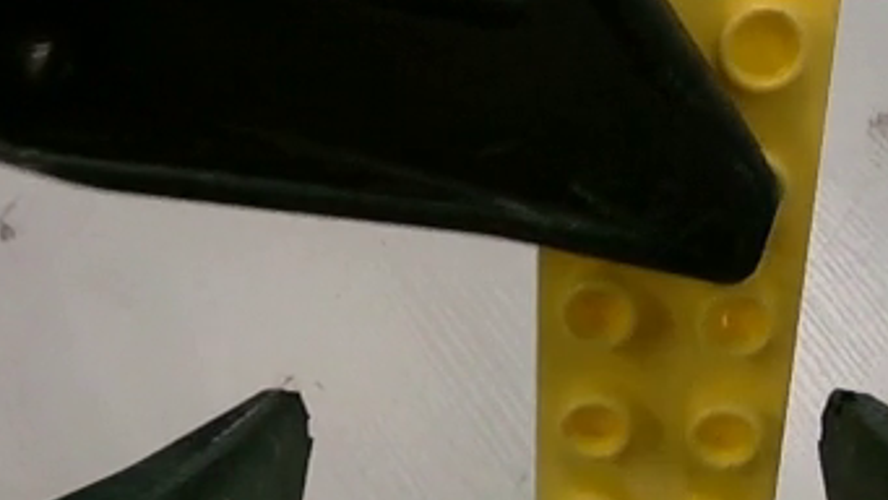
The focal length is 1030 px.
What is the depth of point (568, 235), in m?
0.11
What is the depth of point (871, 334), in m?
0.34
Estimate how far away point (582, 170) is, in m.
0.11
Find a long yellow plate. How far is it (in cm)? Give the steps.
Position in the image: (686, 404)
Opposite edges: (536, 279), (797, 315)
Size in pixels = √((797 − 536)² + (315 − 279)²) = 263 px
Physical size ≈ 3.1 cm
Depth = focal length × physical size ÷ size in pixels = 1030 × 3.1 ÷ 263 = 12.1 cm
